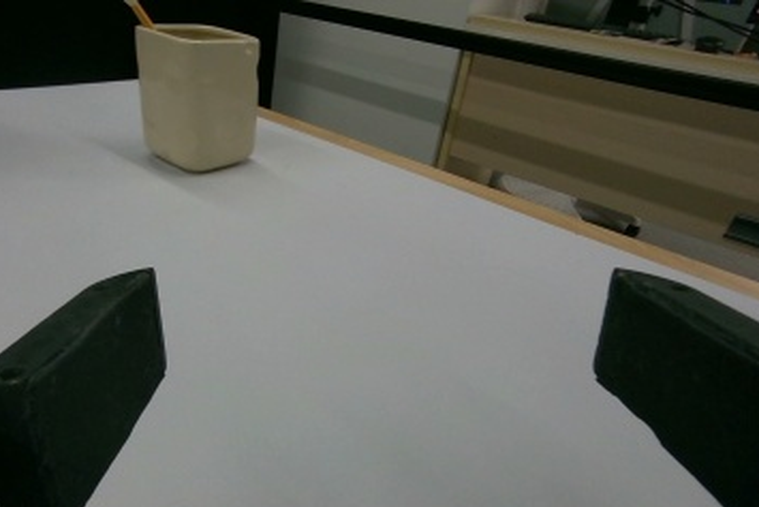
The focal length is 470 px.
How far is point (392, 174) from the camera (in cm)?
46.4
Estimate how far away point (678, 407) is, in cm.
7.6
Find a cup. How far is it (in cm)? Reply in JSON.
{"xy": [197, 58], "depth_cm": 34.7}
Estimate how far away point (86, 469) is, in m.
0.07
